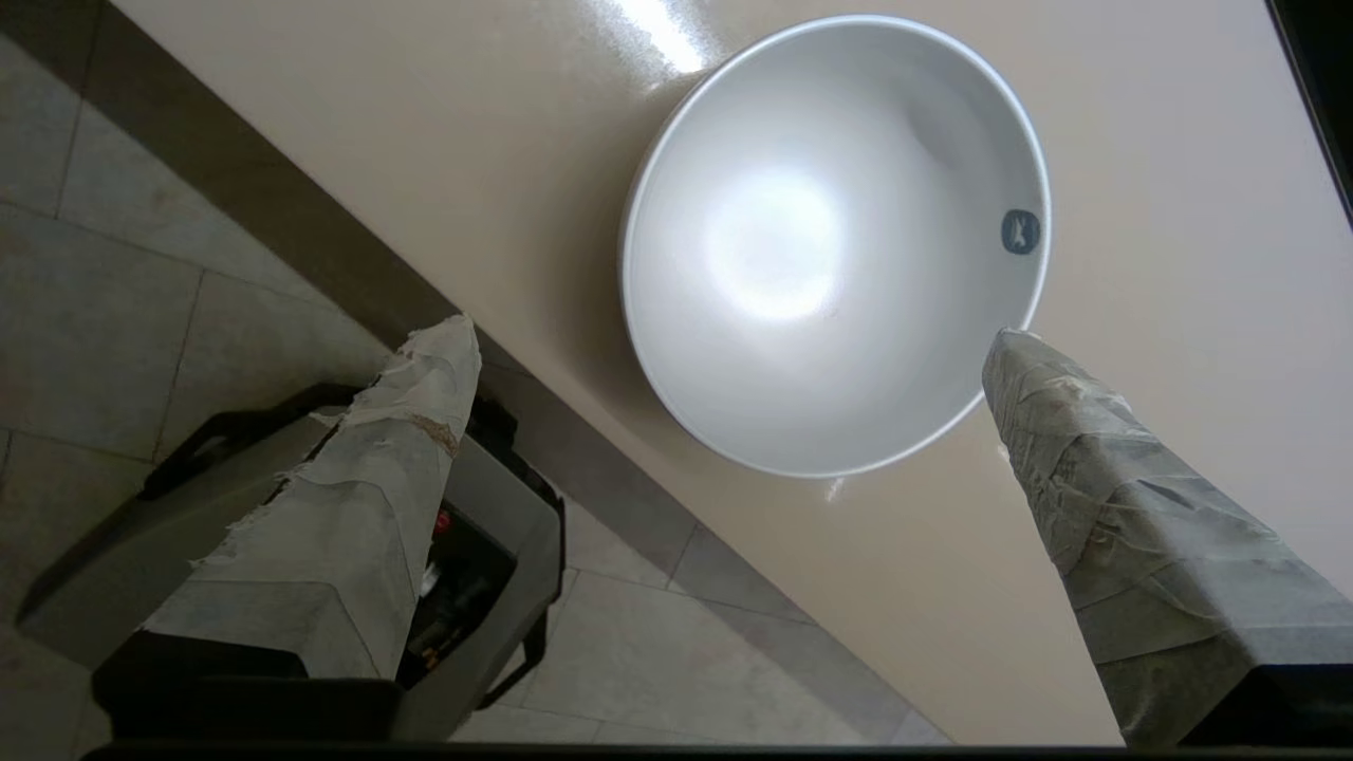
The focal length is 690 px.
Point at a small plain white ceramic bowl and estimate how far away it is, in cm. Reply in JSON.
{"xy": [833, 236], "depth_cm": 21.2}
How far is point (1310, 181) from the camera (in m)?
0.276
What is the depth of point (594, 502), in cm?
126.4
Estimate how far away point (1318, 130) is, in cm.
26.9
